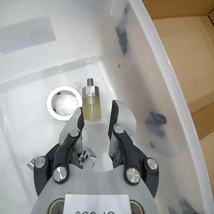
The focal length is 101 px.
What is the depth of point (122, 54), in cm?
11.2
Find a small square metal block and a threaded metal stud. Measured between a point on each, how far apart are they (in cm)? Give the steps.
Small square metal block: pixel (87, 158), depth ≈ 12.9 cm
Threaded metal stud: pixel (91, 101), depth ≈ 13.4 cm
Gap in the image plane ≈ 7.3 cm
Depth gap = 13.4 - 12.9 = 0.5 cm
Distance = sqrt(gap in the image plane^2 + depth gap^2) = sqrt(7.3^2 + 0.5^2) = 7.3 cm
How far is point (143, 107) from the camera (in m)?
0.110
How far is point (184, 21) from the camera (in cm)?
20.3
